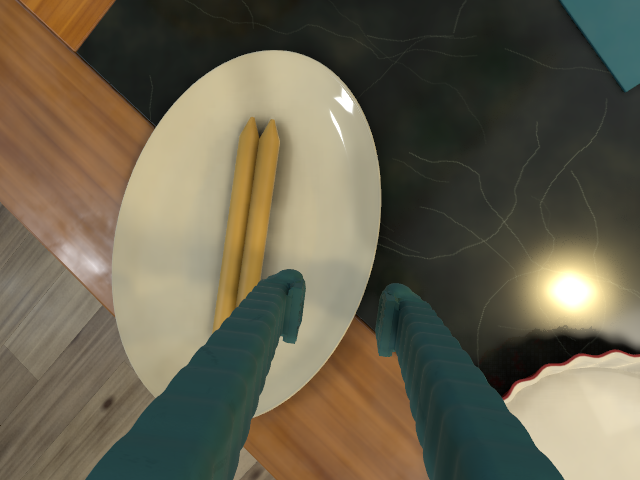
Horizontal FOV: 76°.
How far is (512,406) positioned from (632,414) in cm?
10.0

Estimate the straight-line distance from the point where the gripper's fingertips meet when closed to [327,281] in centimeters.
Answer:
9.0

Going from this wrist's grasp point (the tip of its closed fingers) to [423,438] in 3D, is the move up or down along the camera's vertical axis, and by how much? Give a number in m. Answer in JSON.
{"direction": "down", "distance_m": 0.022}

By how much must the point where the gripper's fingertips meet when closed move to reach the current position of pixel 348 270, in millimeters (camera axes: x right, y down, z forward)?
(11, -23, 80)

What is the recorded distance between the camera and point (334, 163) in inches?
15.10

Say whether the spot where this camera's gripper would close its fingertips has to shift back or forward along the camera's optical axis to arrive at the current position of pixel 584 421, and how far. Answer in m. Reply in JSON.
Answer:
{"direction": "forward", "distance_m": 0.064}

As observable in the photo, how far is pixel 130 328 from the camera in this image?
0.402 meters

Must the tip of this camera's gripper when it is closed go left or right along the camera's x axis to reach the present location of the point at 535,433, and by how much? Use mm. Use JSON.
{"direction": "right", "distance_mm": 180}

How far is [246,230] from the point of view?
0.390 m

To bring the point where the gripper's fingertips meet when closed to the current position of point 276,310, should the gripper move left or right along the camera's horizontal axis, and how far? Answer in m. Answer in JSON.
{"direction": "left", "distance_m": 0.038}

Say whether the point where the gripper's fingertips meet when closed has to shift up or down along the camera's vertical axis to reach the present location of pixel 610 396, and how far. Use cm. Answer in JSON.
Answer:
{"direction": "down", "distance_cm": 8.6}

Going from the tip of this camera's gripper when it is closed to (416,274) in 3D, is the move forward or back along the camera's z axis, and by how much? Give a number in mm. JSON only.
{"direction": "forward", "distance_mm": 88}

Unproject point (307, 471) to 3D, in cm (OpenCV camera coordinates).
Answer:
(-1.2, 23.0, 40.5)

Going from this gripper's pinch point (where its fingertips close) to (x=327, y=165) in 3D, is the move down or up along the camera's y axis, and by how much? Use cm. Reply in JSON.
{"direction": "up", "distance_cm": 12.2}

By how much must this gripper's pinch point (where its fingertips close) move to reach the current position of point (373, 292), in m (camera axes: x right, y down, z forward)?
(0.037, -0.001, 0.094)

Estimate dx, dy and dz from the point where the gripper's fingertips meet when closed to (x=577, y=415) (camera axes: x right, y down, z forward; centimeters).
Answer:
(21.5, 10.5, 6.4)

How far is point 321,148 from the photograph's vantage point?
386 mm

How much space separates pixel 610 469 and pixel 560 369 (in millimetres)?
120

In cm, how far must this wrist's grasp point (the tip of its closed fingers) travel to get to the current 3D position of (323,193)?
13.3

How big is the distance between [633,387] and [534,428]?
0.299 feet
